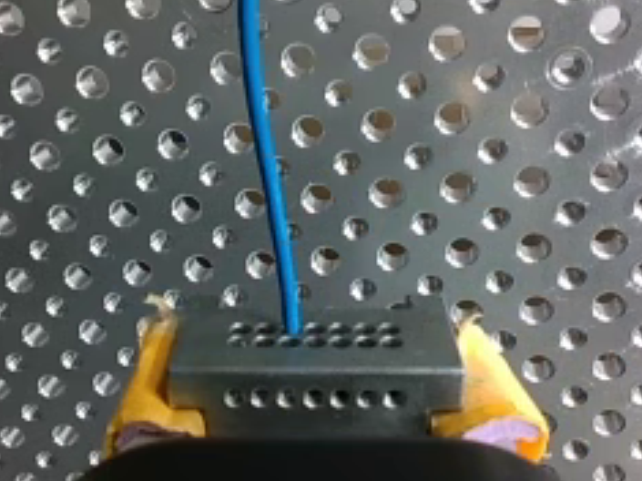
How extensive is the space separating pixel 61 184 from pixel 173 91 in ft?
0.156

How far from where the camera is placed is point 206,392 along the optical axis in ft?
0.379

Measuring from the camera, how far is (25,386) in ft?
0.916

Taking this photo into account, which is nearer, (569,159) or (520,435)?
(520,435)

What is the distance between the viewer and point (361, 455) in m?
0.084

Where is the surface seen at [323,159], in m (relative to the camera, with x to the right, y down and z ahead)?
(0.001, -0.023, 0.234)

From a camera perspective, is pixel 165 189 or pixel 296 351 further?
pixel 165 189

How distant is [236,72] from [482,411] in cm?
14.5

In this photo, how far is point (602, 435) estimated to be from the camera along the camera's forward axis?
10.17 inches

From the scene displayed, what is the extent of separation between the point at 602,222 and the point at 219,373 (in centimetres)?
15.0

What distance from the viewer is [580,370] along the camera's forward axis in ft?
0.820

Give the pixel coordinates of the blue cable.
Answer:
(266, 138)

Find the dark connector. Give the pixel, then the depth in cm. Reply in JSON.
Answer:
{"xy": [315, 351], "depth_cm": 11.8}

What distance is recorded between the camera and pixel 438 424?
0.115 m

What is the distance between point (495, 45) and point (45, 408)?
19.0 cm

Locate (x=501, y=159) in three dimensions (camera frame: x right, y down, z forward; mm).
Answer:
(50, -22, 228)

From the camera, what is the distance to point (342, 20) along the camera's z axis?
218 millimetres

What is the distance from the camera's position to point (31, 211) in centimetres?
25.2
